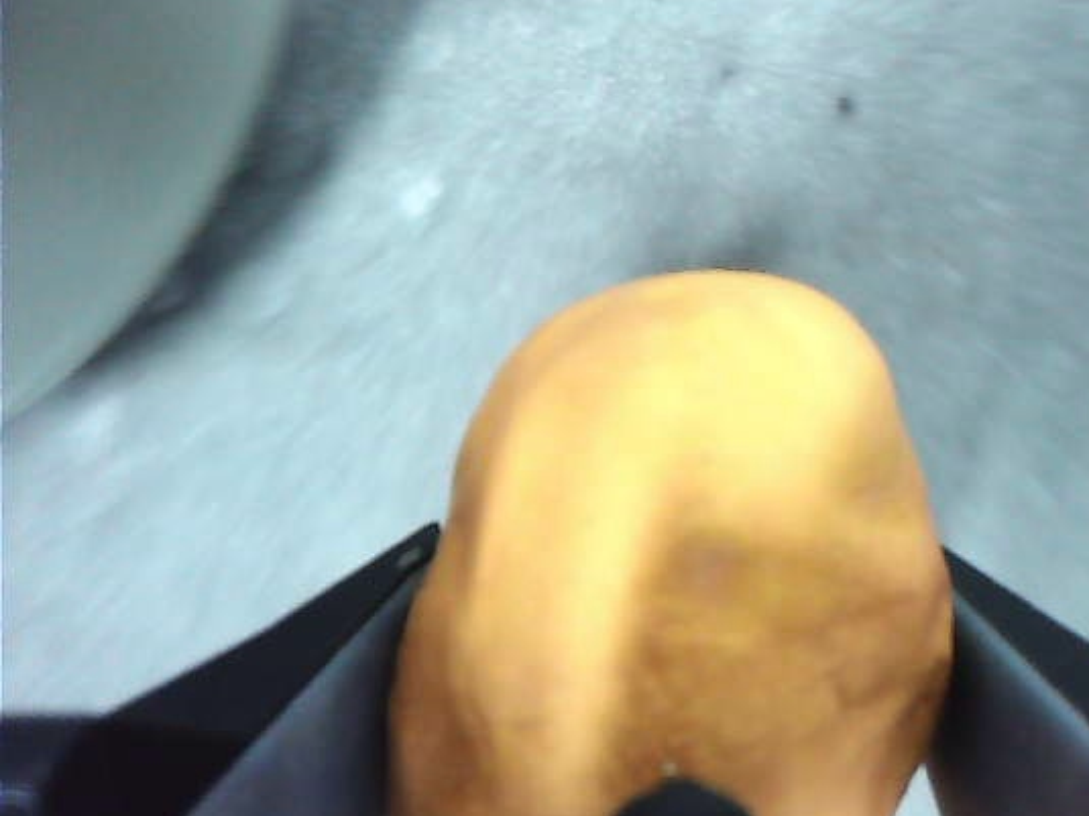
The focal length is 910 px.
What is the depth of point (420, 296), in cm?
18.9
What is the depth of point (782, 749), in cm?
7.9
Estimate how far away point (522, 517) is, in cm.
8.4
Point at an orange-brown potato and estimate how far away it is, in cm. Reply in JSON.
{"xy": [689, 580], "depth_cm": 7.9}
